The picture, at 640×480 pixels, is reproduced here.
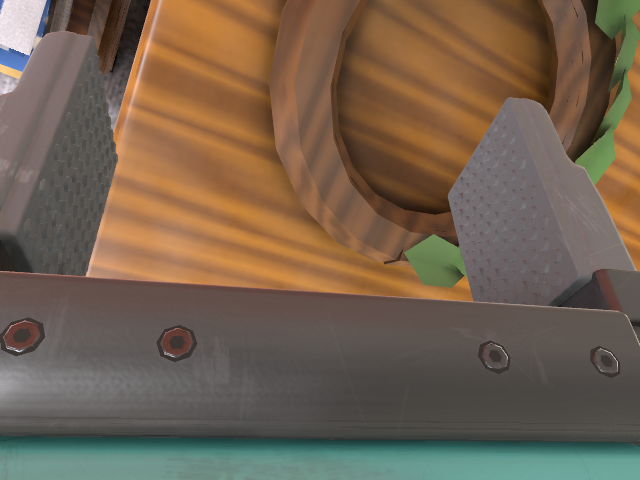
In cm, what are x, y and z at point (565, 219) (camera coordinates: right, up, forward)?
(4.9, 0.4, 10.0)

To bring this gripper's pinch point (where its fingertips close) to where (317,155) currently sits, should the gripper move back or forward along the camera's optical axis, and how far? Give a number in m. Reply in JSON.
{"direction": "forward", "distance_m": 0.110}

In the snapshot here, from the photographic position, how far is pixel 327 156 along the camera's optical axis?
0.240 metres

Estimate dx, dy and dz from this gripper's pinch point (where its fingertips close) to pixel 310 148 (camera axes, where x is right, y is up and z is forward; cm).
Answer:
(0.0, 1.5, 10.7)

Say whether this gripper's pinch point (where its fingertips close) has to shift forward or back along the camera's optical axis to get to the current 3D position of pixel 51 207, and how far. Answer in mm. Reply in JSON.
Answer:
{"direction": "back", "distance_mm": 42}

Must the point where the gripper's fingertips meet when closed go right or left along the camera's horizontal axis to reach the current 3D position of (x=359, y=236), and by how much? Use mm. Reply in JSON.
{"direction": "right", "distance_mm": 25}

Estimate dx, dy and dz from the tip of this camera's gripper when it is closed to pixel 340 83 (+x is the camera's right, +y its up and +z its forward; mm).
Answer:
(15, 54, 134)

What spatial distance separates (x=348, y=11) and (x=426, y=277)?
14.0 cm

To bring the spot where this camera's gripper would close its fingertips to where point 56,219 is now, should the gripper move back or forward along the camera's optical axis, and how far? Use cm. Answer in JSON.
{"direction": "back", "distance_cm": 3.9}

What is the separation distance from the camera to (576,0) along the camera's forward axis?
0.841ft

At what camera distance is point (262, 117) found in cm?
25.5

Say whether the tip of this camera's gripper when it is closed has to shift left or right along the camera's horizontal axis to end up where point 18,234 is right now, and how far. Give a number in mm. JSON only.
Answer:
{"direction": "left", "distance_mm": 41}

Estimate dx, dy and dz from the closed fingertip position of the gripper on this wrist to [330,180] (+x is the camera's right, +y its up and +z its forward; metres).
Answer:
(0.010, 0.001, 0.116)

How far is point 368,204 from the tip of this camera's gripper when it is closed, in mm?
132

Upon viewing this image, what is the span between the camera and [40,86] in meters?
0.092

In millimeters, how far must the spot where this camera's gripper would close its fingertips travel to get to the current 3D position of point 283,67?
111

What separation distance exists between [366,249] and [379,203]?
0.026 m

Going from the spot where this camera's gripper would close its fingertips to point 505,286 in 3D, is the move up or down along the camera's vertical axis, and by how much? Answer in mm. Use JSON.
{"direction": "down", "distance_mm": 39}

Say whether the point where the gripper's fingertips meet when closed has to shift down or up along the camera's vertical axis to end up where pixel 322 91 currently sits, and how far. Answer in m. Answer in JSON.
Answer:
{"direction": "up", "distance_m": 0.040}

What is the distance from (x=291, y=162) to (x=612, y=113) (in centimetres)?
18.8
